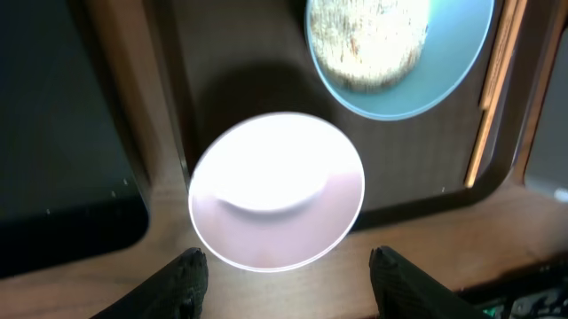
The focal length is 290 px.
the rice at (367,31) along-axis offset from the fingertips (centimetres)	14
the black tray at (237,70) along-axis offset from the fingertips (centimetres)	14
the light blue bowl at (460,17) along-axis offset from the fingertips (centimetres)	14
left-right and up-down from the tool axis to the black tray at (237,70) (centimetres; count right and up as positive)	-3, 4
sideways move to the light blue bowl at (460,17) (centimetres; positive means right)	12
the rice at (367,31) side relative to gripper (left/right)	right
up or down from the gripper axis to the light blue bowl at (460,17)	up
